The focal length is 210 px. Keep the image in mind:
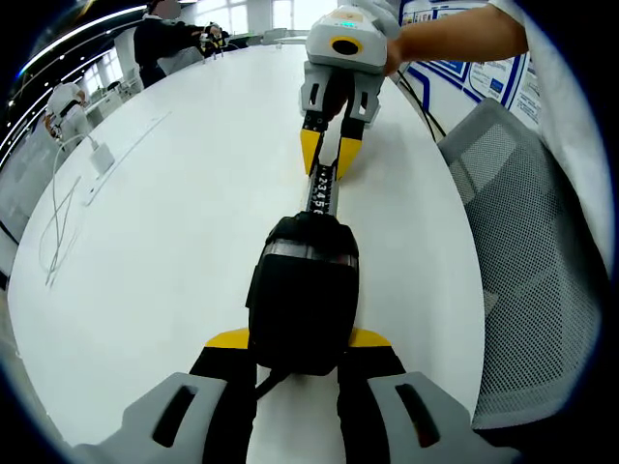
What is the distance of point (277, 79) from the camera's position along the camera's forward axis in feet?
1.451

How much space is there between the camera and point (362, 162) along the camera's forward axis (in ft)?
0.803

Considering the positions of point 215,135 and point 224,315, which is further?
point 215,135

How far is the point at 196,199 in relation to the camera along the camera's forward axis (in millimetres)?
205

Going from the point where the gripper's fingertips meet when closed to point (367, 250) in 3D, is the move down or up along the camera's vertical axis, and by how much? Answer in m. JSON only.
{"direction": "up", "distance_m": 0.044}

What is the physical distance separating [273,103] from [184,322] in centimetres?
38.8

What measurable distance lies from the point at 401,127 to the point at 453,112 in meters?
2.373

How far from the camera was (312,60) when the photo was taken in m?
0.153

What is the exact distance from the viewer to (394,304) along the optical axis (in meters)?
0.152

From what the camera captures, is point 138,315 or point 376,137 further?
point 376,137

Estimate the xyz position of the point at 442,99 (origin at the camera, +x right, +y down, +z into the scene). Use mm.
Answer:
(1773, -1736, 1728)

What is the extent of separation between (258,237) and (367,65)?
0.201 meters

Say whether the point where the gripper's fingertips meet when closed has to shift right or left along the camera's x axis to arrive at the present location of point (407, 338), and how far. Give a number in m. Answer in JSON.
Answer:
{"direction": "right", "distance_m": 0.081}

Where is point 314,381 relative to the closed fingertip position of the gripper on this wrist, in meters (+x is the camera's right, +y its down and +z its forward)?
(0.004, 0.047, 0.004)

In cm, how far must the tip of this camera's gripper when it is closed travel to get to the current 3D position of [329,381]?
5.1

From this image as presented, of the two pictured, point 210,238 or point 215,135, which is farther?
point 215,135

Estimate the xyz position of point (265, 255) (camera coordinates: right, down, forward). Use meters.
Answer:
(-0.014, 0.008, 0.072)

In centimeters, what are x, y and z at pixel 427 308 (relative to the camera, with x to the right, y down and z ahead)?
(11.0, 6.6, 14.9)

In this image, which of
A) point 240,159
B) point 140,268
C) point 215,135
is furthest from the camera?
point 215,135

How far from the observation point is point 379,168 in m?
0.241

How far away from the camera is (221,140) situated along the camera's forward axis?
0.877ft

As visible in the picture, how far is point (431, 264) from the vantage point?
6.79 inches

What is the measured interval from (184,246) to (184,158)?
0.512 ft

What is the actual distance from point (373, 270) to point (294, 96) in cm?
38.9

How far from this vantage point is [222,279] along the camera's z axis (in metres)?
0.160

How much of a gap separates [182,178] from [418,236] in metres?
0.289

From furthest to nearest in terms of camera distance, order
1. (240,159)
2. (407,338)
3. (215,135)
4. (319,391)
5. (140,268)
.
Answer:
(215,135), (240,159), (140,268), (407,338), (319,391)
